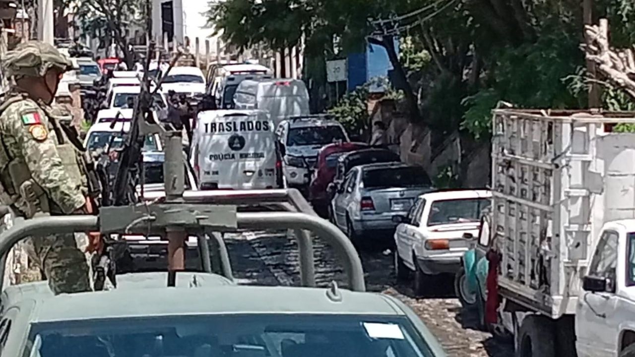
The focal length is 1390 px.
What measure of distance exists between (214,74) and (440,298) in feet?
104

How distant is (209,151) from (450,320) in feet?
37.6

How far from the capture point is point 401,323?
438cm

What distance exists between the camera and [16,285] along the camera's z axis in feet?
20.0

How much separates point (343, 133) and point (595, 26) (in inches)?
661

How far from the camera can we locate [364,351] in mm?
4250

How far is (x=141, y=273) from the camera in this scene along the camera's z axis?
6832 millimetres

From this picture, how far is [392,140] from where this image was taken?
3444 cm

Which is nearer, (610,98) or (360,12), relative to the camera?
(610,98)

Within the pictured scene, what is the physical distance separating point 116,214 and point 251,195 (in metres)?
1.74

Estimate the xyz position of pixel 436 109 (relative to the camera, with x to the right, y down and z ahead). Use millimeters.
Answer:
(2531, -1468, 29516)

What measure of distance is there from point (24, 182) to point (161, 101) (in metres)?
26.8

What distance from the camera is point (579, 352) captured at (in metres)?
11.5

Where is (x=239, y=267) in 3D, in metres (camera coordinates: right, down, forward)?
(-1.17, 1.34, 20.89)

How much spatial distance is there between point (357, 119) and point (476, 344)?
79.5 feet

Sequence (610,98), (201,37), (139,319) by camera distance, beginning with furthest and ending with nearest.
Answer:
(201,37) → (610,98) → (139,319)

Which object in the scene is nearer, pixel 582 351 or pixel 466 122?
pixel 582 351

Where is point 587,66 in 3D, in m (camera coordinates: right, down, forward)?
(3.26, -1.35, 16.81)

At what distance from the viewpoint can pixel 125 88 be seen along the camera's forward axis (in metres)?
38.5

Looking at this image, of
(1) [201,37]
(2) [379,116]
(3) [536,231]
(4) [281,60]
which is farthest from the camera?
(1) [201,37]

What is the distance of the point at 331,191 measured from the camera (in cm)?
2698

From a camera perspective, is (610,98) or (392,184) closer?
(610,98)

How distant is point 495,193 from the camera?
47.4 feet
